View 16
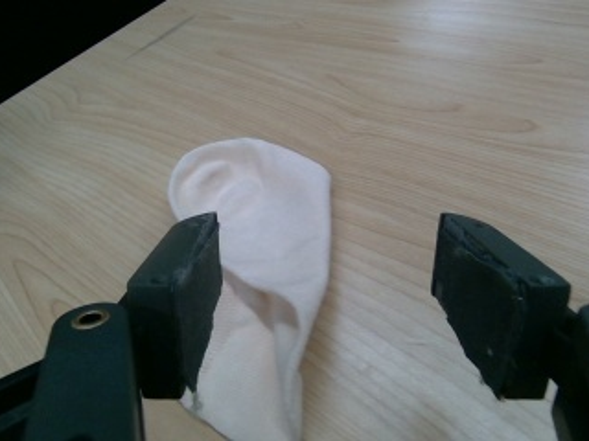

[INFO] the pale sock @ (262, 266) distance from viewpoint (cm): 19.5
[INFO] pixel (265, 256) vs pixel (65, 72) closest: pixel (265, 256)
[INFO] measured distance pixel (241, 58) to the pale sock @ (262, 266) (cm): 21.4
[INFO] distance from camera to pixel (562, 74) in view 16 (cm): 23.4
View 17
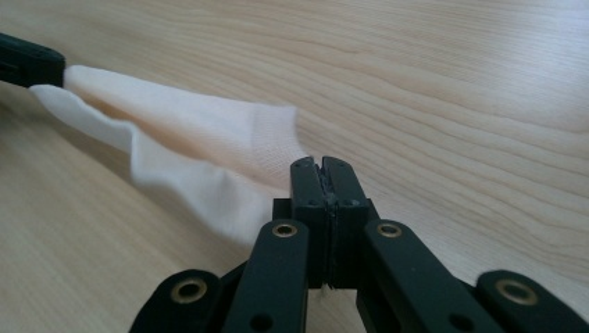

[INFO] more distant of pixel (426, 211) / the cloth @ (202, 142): cloth @ (202, 142)
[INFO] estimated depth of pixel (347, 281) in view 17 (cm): 8.1
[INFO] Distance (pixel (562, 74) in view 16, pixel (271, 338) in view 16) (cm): 22.6
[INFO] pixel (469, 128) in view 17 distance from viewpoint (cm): 15.7
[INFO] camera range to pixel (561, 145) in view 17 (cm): 14.3
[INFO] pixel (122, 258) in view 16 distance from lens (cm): 21.8
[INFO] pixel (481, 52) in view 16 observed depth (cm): 26.5
